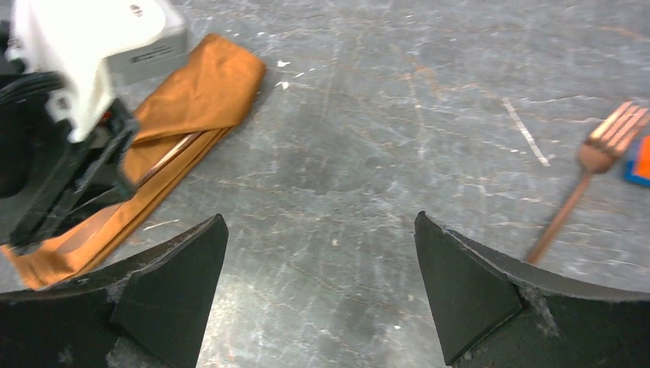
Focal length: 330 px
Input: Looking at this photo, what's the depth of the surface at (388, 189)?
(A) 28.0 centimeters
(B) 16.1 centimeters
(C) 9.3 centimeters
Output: (A)
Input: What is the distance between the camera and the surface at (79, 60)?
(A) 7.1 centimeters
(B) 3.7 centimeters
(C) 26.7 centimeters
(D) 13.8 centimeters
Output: (D)
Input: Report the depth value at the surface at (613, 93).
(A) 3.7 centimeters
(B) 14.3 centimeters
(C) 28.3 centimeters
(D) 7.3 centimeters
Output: (C)
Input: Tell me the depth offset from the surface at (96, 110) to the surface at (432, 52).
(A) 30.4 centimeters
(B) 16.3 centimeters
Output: (B)
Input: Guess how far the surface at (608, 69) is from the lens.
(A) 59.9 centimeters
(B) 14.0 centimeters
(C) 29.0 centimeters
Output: (C)
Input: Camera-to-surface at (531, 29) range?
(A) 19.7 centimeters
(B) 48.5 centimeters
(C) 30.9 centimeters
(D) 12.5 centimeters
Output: (C)
